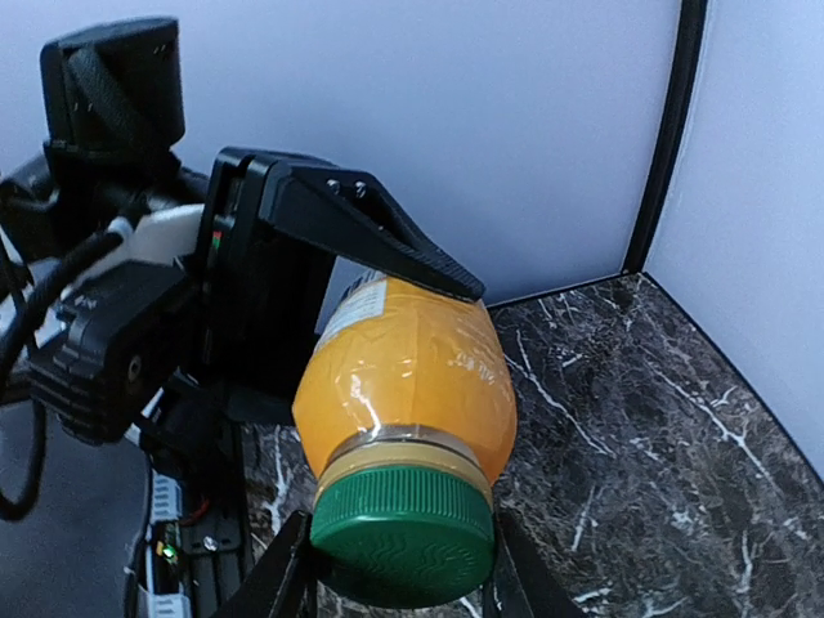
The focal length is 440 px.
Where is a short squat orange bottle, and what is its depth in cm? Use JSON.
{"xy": [404, 402], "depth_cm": 9.8}
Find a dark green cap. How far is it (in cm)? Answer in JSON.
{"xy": [402, 533], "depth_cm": 7.6}
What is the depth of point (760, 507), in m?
0.383
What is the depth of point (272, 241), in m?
0.152
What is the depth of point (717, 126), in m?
0.503
